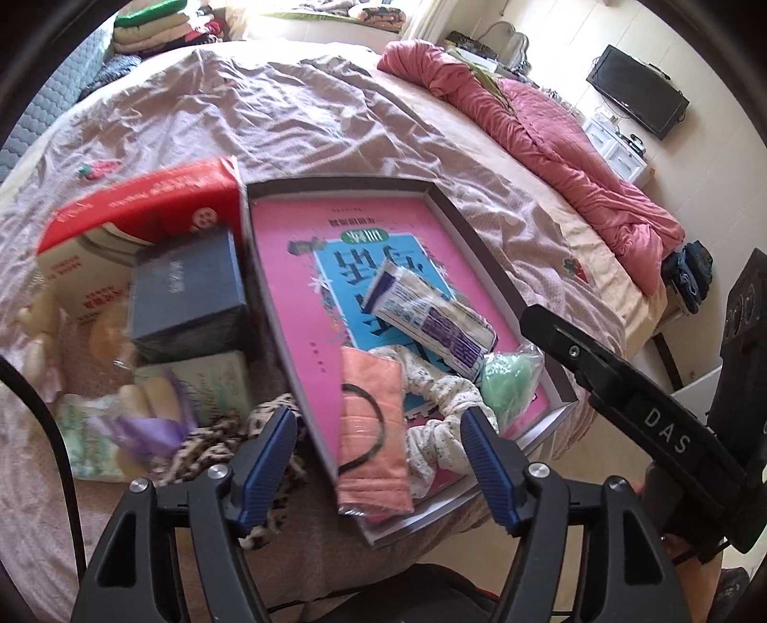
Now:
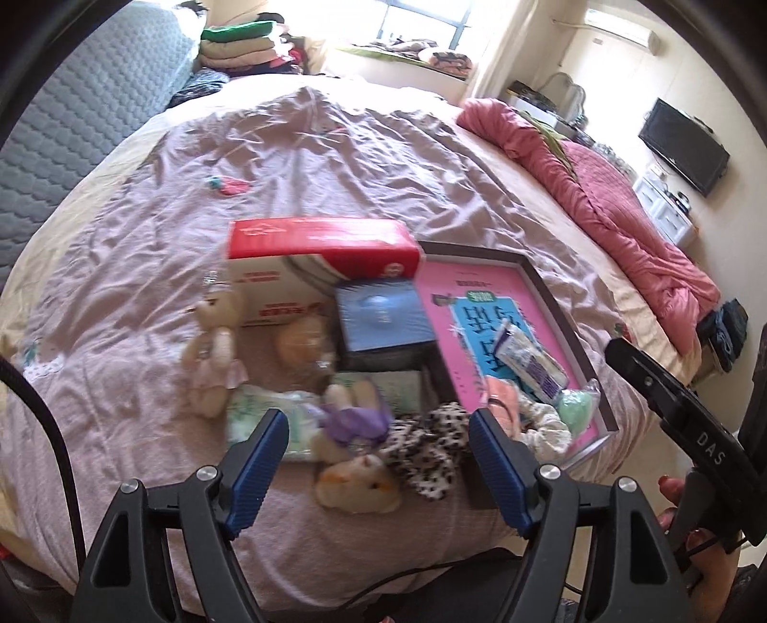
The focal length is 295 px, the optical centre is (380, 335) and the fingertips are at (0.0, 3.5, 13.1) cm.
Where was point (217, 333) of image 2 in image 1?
[34, 342]
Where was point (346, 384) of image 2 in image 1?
[142, 383]
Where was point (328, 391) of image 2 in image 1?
[120, 395]
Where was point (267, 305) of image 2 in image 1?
[86, 295]
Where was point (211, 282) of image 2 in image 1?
[36, 284]
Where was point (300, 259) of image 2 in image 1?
[94, 233]
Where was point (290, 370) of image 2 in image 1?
[107, 370]
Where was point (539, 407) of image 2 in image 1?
[446, 384]
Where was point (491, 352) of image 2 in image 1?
[367, 309]
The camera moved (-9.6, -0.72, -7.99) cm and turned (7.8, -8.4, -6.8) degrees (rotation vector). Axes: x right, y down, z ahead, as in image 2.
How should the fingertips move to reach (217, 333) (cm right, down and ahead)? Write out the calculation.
Same point in image 1: (34, 342)
Lens distortion: too large to triangulate
Depth by eye ≈ 20.3 cm
Right of the camera ≈ -12.6 cm
Down from the camera ≈ -0.1 cm
From the fingertips = (right, down, depth) - fingertips = (-12.6, -0.1, 20.3) - (0.0, 3.5, 13.1) = (-12.6, -3.6, 7.2) cm
Is that point where the fingertips would close? no
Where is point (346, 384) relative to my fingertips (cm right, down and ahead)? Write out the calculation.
Same point in image 1: (142, 383)
Lens distortion: too large to triangulate
Depth by eye ≈ 22.3 cm
Right of the camera = (x - centre x) × depth / focal length = (346 - 380) × 22.3 / 295 = -2.6 cm
Down from the camera = (y - centre y) × depth / focal length = (384 - 335) × 22.3 / 295 = 3.7 cm
From the fingertips = (right, down, depth) - fingertips = (-2.6, 3.7, 22.3) - (0.0, 3.5, 13.1) = (-2.6, 0.2, 9.2) cm
Is that point where the fingertips would close? no
